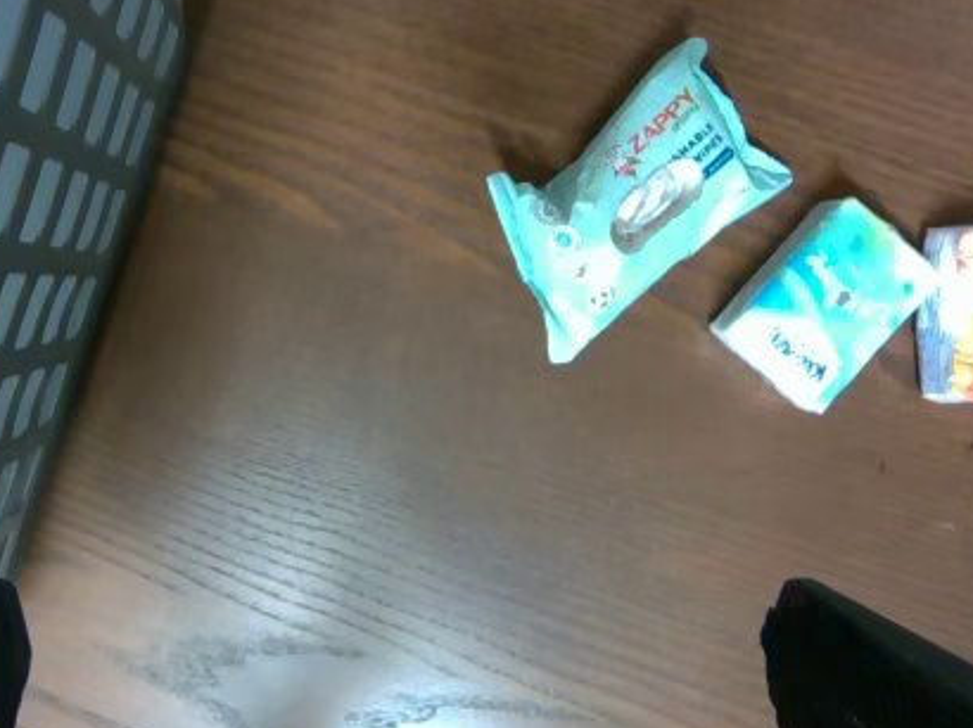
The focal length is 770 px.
### Are the gripper fingertips closer than 0.1 metres to the teal tissue pack at 670,176?
Nope.

